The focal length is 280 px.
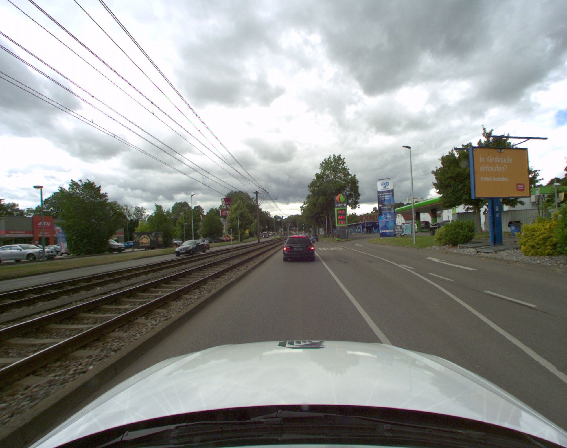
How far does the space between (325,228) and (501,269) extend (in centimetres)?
5984

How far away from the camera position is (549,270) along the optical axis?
8.54 m

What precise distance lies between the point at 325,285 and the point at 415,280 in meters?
3.01

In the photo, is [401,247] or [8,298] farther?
[401,247]

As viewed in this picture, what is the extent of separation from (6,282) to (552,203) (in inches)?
983

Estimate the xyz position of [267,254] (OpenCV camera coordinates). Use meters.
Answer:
(-1.12, 2.26, 20.86)

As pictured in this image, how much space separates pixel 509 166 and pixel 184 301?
17.1 m

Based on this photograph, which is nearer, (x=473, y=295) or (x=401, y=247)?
(x=473, y=295)

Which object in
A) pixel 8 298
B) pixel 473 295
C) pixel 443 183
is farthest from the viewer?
pixel 443 183

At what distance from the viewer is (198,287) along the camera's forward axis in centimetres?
813

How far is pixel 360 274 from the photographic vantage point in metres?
10.1

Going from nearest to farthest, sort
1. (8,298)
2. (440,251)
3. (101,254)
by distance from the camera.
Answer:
(8,298)
(440,251)
(101,254)

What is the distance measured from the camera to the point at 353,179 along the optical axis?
4818 centimetres

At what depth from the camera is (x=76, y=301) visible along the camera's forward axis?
6.91m

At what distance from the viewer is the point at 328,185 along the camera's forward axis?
4849 centimetres

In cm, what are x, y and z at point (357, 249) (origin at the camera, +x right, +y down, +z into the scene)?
(684, 229, 2514)

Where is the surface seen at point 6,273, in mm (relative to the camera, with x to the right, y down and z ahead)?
(-15583, 2810, 16612)

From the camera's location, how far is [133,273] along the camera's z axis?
532 inches

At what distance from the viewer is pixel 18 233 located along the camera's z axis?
2505 inches

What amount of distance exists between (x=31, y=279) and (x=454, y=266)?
20408 millimetres

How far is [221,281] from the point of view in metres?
8.86

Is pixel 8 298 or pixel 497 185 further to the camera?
pixel 497 185

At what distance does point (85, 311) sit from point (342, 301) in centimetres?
548
